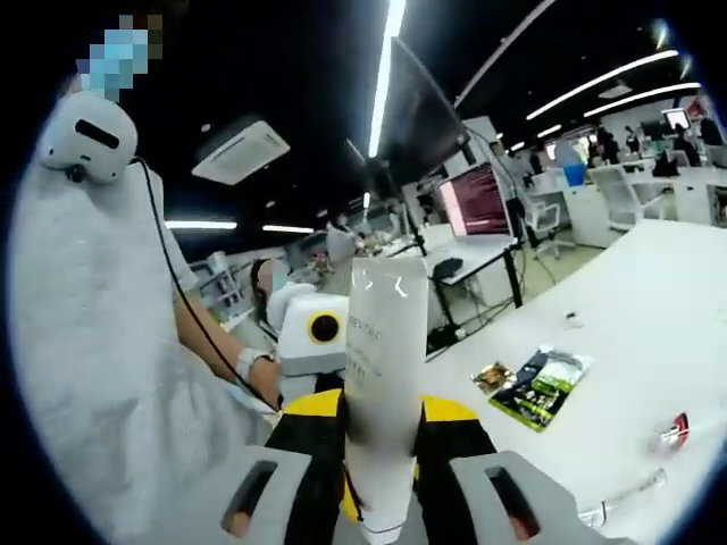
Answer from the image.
Prompt: The spot at pixel (318, 435) is how far from the camera?
(a) 5cm (b) 10cm (c) 7cm
Response: c

Prompt: Which is nearer to us in this shot, the spot at pixel (563, 217) or the tube at pixel (384, 385)?
(a) the tube at pixel (384, 385) (b) the spot at pixel (563, 217)
Response: a

Prompt: please estimate depth for the spot at pixel (208, 196)
(a) 155cm (b) 283cm
Response: b

Prompt: I wonder if the spot at pixel (562, 263) is further away from the camera than the spot at pixel (375, 265).
(a) Yes (b) No
Response: a

Prompt: Is the camera closer to the spot at pixel (397, 368) than to the spot at pixel (214, 195)?
(a) No (b) Yes
Response: b

